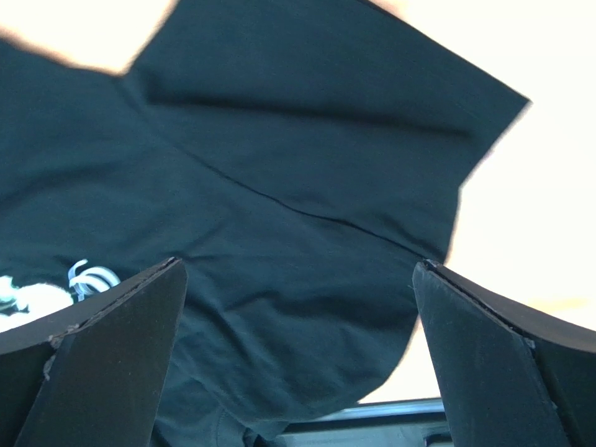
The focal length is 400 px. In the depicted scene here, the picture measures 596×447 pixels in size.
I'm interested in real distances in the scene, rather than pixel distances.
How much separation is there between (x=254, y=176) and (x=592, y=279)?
0.694 ft

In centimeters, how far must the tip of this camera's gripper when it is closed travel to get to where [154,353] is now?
5.7

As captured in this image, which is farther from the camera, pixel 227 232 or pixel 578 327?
pixel 227 232

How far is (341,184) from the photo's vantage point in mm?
245

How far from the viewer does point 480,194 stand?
22.8 centimetres

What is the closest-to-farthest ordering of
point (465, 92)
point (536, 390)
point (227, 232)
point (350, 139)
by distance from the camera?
point (536, 390)
point (465, 92)
point (350, 139)
point (227, 232)

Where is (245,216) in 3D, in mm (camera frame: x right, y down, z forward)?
(-35, -4, 268)

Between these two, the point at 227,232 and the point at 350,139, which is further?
the point at 227,232

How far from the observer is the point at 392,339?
0.28 m

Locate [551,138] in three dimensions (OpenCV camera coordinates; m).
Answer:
(0.134, -0.045, 0.209)

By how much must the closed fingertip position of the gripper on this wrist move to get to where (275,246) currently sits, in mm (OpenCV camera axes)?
(-15, -1, 121)

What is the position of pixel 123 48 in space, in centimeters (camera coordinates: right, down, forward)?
(-10.7, -10.8, 24.4)

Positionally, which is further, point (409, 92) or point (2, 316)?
point (2, 316)

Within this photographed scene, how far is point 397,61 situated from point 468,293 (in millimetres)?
150

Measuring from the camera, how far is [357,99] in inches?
8.81

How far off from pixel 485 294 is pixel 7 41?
31.6 centimetres

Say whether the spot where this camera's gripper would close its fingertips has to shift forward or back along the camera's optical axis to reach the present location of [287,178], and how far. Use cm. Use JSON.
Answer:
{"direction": "forward", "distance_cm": 10.1}

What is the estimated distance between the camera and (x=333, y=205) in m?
0.25

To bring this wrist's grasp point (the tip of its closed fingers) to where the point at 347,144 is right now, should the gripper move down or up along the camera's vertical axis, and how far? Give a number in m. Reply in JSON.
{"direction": "up", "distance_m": 0.063}

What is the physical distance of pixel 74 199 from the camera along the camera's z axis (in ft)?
0.96

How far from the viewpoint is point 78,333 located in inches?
3.23

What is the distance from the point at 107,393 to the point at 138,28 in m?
0.22

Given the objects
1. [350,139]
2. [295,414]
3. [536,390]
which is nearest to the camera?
[536,390]

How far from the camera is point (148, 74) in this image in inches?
9.67

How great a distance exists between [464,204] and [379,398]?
16.4 centimetres

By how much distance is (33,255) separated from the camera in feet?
1.01

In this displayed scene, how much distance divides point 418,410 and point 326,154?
204 mm
